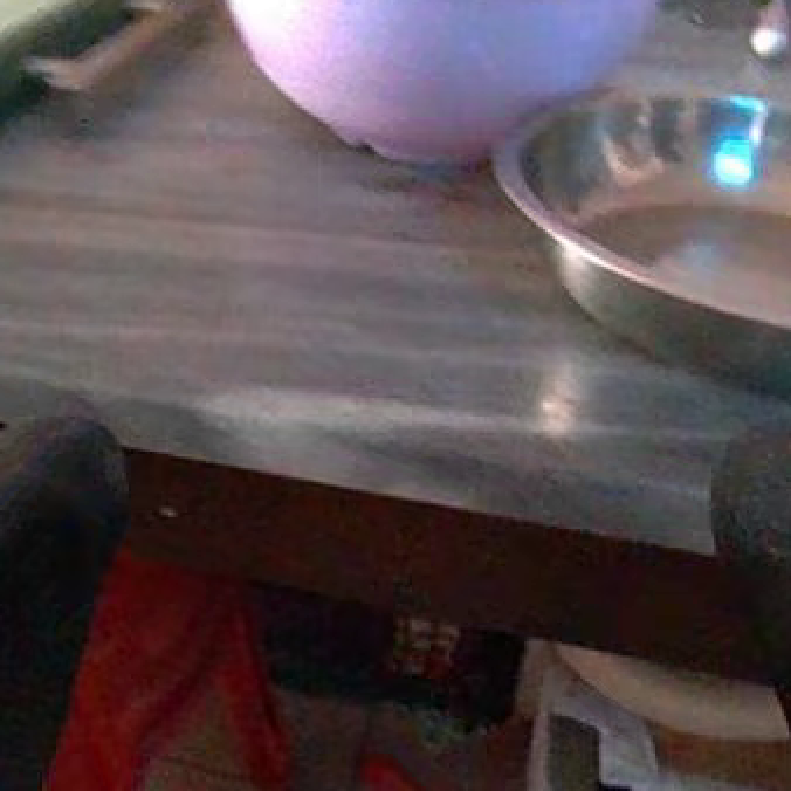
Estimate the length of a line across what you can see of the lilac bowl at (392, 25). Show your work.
Real span ≈ 12.3 cm
Endpoints: (237, 25), (649, 25)
Apparent span = 649 − 237 = 412 px
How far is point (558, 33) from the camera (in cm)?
25.3
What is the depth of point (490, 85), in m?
0.261
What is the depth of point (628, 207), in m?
0.268
